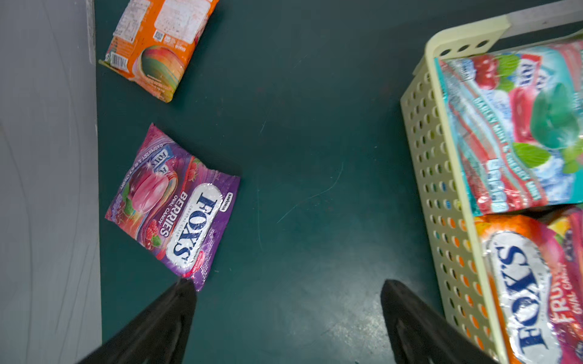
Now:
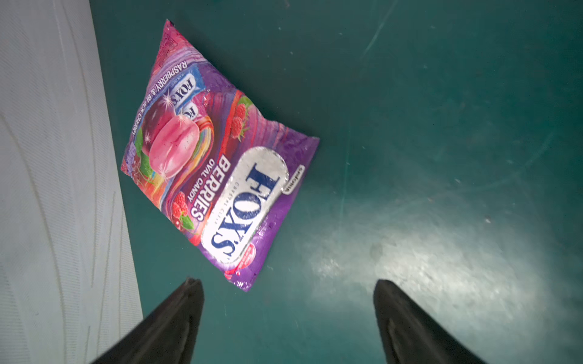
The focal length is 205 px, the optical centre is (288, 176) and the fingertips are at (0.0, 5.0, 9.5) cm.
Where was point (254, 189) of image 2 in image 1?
[201, 208]
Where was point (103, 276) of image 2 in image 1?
[68, 315]
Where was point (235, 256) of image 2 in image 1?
[190, 260]
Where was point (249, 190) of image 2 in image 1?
[198, 209]
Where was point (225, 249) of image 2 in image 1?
[183, 255]
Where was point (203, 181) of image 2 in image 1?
[170, 209]
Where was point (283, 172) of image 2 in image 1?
[218, 196]
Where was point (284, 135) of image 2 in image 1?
[218, 175]
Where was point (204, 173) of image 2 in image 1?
[171, 204]
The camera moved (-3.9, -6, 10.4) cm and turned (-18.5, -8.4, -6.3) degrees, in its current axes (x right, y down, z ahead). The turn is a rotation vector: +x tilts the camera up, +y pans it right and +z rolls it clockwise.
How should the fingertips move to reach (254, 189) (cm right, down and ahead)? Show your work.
Match in image 1: (201, 208)
Lens distortion: small
With the camera's turn undone = (201, 208) rotated by (18.5, 8.4, 6.3) degrees = (235, 134)
Shift in y = 134 - 189 = -55 px
Pixels from centre = 134 - 176 = -42 px
Depth = (focal length * move down - pixels from centre * move ahead) / shift = (205 * (-6) - (-42) * 10.4) / (-55) = (-1230 - (-436.8)) / (-55) = -793.2 / (-55) = 14.4 cm
Right of the camera = (x - centre x) * depth / focal length = (254 - 288) * 14.4 / 205 = -2.4 cm
Down from the camera = (y - centre y) * depth / focal length = (189 - 176) * 14.4 / 205 = 0.9 cm
From the fingertips = (right, down, depth) - fingertips = (-2.4, 0.9, 14.4) - (0.0, 5.0, 9.5) = (-2.4, -4.1, 4.9) cm
If I closed now, would that point be between the fingertips? no
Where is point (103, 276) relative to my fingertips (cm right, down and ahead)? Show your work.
Match in image 1: (68, 315)
Lens distortion: small
With the camera's turn undone = (68, 315) rotated by (18.5, 8.4, 6.3) degrees = (137, 206)
Shift in y = 206 - 276 = -70 px
Pixels from centre = 206 - 176 = 30 px
Depth = (focal length * move down - pixels from centre * move ahead) / shift = (205 * (-6) - 30 * 10.4) / (-70) = (-1230 - 312) / (-70) = -1542 / (-70) = 22.0 cm
Right of the camera ~ -20.0 cm
Down from the camera ~ 10.2 cm
From the fingertips = (right, down, depth) - fingertips = (-20.0, 10.2, 22.0) - (0.0, 5.0, 9.5) = (-20.0, 5.2, 12.5) cm
If I closed now, would that point be between the fingertips? no
